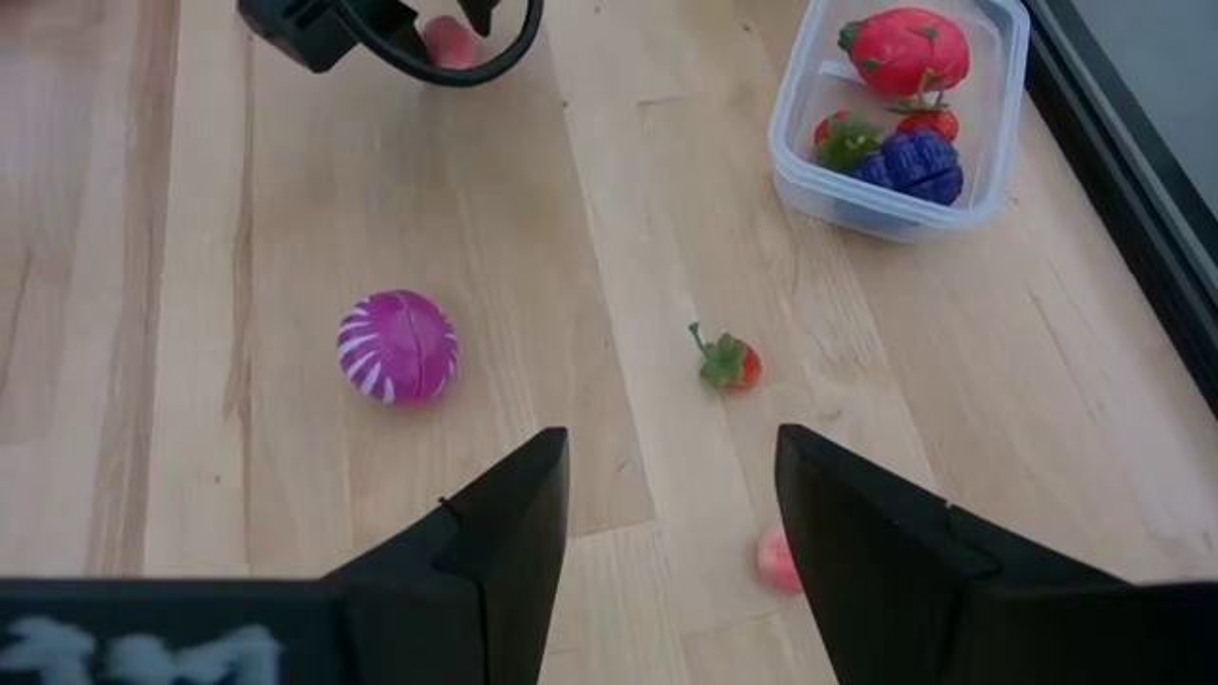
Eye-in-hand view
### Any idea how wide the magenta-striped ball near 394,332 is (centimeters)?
5.2 centimeters

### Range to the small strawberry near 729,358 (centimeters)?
30.8 centimeters

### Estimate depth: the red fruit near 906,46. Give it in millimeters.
351 millimeters

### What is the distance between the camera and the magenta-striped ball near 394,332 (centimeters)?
27.8 centimeters

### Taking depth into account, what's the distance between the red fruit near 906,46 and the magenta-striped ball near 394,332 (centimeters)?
32.3 centimeters

